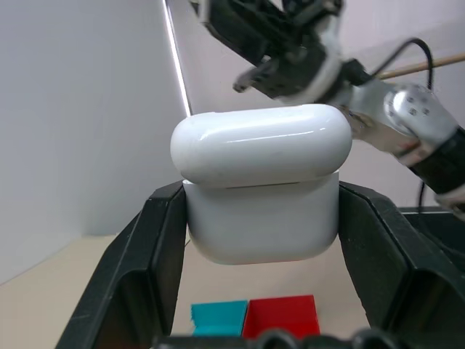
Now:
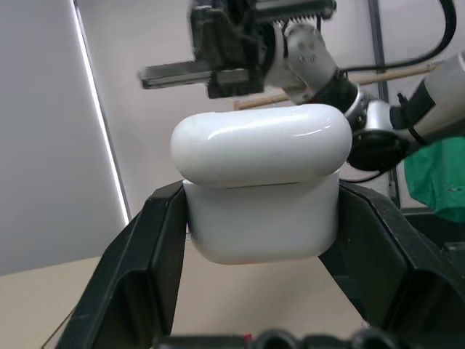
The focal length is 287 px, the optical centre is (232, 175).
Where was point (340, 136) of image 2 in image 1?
on the gripper
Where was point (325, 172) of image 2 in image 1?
on the gripper
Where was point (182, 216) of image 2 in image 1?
on the gripper
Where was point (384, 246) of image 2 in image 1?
on the gripper
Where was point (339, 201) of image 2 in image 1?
on the gripper
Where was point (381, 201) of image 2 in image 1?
on the gripper
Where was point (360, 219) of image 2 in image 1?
on the gripper
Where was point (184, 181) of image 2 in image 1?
on the gripper
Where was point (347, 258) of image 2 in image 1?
on the gripper
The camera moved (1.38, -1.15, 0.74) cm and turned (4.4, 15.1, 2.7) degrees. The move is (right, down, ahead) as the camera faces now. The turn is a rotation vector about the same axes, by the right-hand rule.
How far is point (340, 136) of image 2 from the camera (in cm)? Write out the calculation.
In image 1: it moves with the camera, so can't triangulate
Depth ~ 7.6 cm
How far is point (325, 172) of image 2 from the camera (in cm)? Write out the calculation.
In image 1: it moves with the camera, so can't triangulate
Depth ~ 8.0 cm
